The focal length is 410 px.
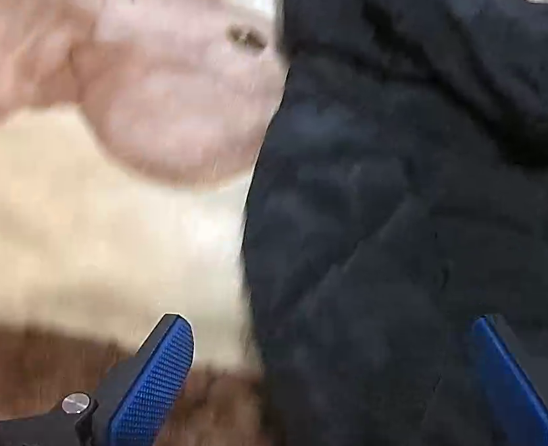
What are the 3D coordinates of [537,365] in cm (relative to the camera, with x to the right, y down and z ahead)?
(6.1, 3.5, 7.7)

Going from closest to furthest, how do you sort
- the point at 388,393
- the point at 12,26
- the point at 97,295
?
the point at 388,393 < the point at 97,295 < the point at 12,26

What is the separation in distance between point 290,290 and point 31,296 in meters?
0.170

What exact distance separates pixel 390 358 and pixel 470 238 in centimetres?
12.2

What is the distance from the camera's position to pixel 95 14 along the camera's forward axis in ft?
1.059

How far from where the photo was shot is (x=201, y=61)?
332 millimetres

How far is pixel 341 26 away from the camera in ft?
1.082

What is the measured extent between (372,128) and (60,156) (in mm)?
239

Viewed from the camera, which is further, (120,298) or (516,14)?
(516,14)

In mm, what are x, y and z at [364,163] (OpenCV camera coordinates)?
(65, -43, 285)

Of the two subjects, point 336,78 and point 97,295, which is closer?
point 97,295

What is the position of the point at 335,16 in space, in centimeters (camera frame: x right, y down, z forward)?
(5.1, -18.7, 33.1)

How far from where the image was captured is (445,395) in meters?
0.213

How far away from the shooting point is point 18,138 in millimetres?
264

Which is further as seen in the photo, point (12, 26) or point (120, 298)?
point (12, 26)

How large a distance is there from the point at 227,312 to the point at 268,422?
7.3 cm

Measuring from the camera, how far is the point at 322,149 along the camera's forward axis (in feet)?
0.939

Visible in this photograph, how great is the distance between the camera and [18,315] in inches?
8.76

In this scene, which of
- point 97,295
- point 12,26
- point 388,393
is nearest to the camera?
point 388,393

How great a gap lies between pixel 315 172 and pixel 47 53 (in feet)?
0.852

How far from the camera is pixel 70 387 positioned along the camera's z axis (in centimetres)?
21.4

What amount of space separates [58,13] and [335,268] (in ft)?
1.123

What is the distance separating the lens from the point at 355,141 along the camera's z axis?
29.3 cm
